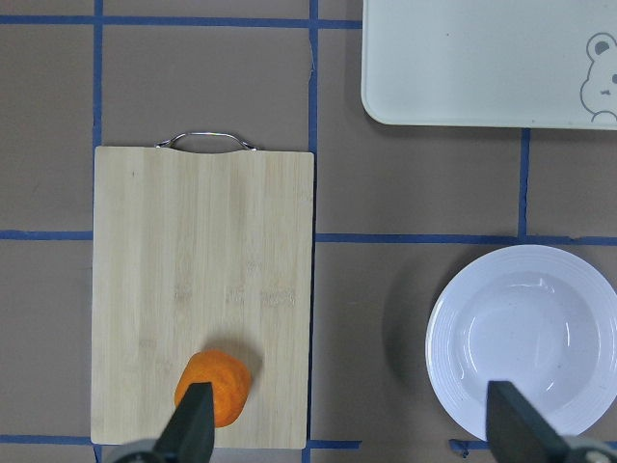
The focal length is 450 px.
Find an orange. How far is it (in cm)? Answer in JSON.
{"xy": [215, 367], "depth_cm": 45.6}
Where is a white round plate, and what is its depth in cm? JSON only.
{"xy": [525, 317], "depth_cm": 50.8}
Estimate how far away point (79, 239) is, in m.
0.503
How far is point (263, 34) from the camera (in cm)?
49.9
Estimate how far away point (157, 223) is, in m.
0.491
